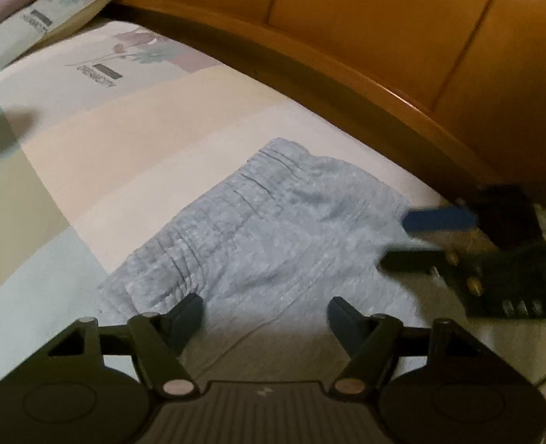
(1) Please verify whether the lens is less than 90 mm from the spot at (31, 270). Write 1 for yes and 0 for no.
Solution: 0
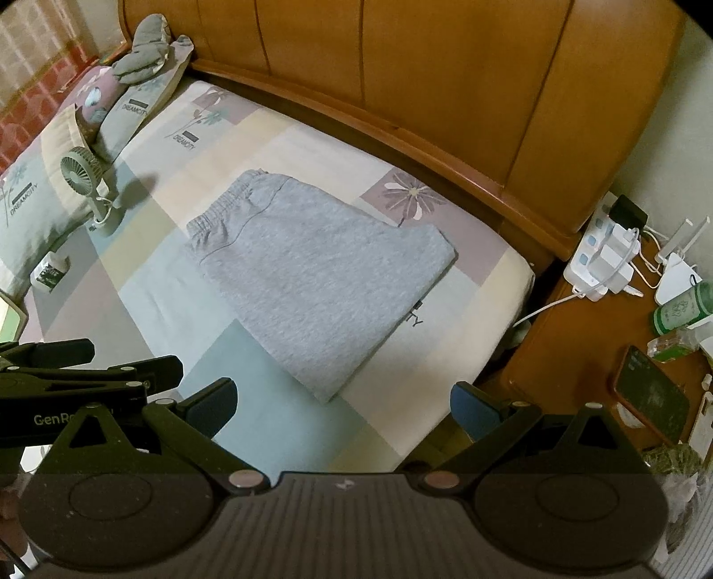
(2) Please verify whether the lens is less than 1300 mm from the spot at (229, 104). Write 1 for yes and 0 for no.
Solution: 1
